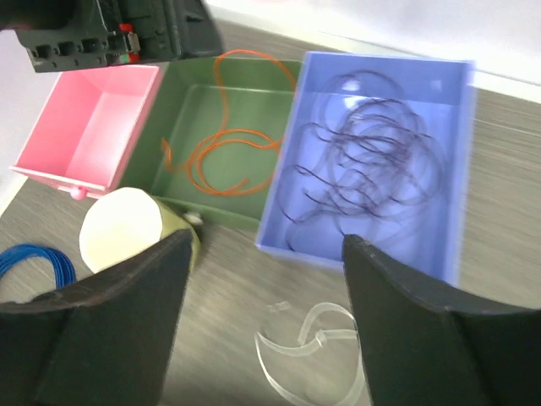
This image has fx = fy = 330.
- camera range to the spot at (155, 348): 0.11 m.
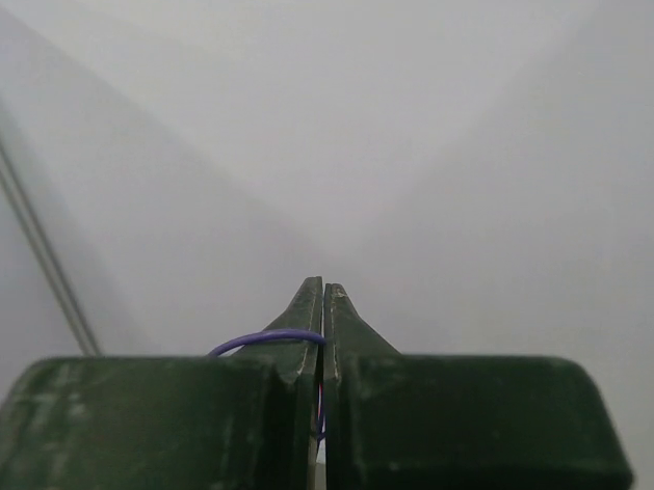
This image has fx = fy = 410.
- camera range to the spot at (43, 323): 0.84 m.
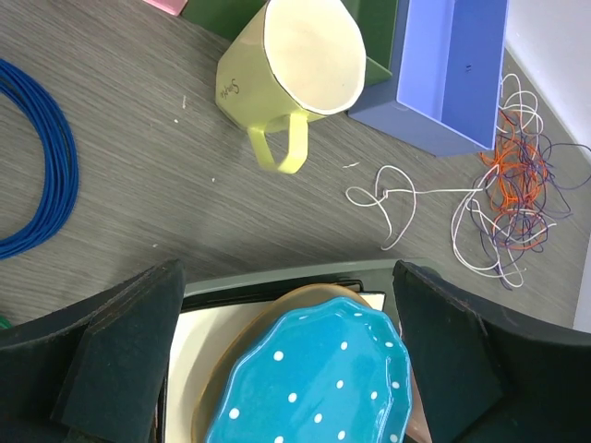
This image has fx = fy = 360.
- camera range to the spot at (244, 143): 0.32 m.
